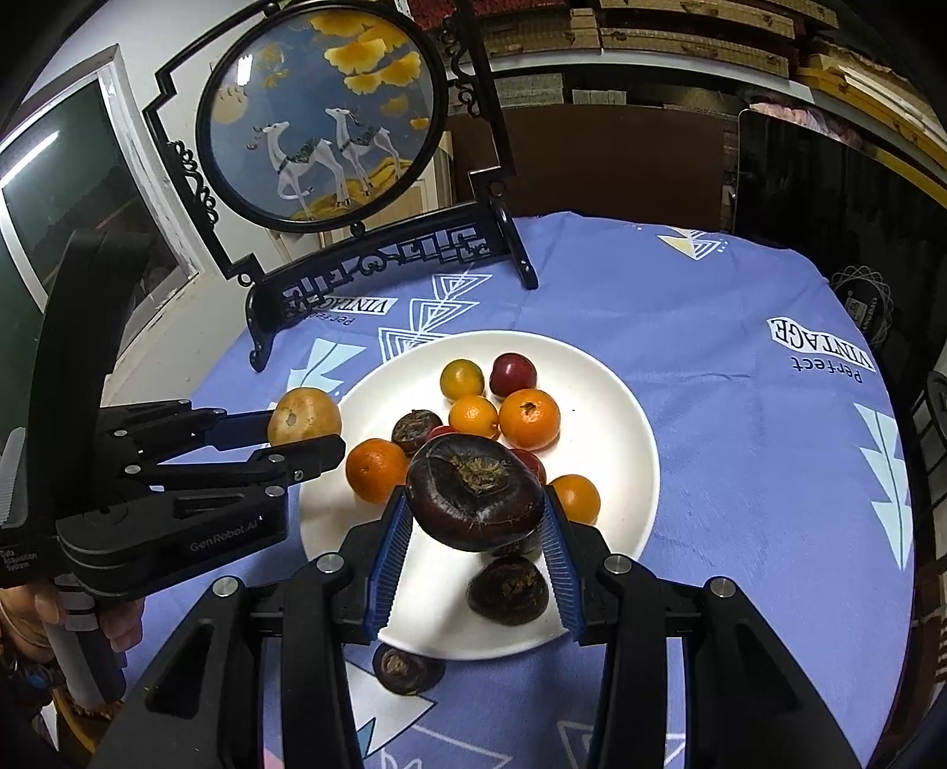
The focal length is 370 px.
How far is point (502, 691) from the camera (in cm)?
16.7
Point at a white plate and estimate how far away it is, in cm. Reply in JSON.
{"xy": [616, 414], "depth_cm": 24.9}
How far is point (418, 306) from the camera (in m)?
0.434
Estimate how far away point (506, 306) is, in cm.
39.6
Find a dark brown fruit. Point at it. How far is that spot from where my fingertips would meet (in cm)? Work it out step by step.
Where the fingertips would meet: at (479, 502), depth ~ 12.9 cm
Dark brown fruit: at (475, 491), depth ~ 10.4 cm
Ahead = object depth - fingertip depth = 10.4 - 12.9 = -2.5 cm
Right of the fingertips ~ -0.1 cm
Down from the fingertips ~ -1.0 cm
Total distance = sqrt(ahead**2 + right**2 + down**2) = sqrt((-2.5)**2 + (-0.1)**2 + (-1.0)**2) = 2.7 cm
